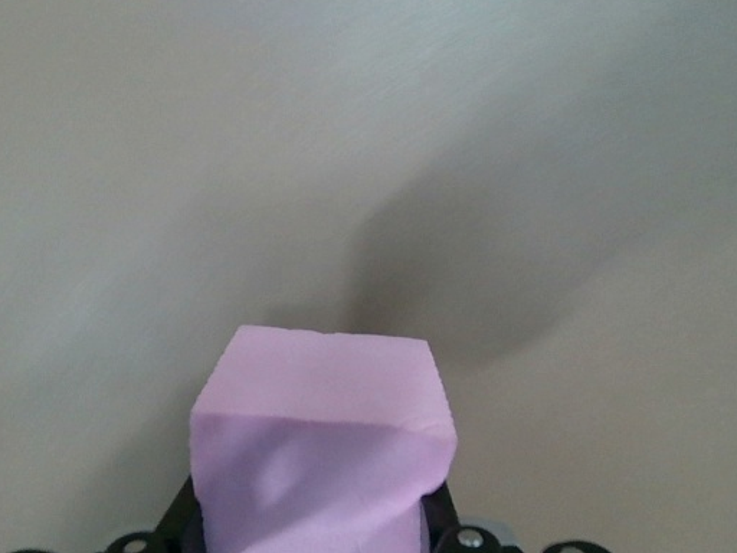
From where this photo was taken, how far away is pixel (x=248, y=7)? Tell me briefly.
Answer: Pixel (x=248, y=7) appears at a camera distance of 0.217 m.
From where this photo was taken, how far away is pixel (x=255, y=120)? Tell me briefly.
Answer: Pixel (x=255, y=120) appears at a camera distance of 0.228 m.
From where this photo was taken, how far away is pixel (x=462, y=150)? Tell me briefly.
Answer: Pixel (x=462, y=150) appears at a camera distance of 0.230 m.
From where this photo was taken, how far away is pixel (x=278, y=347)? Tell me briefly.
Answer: Pixel (x=278, y=347) appears at a camera distance of 0.166 m.
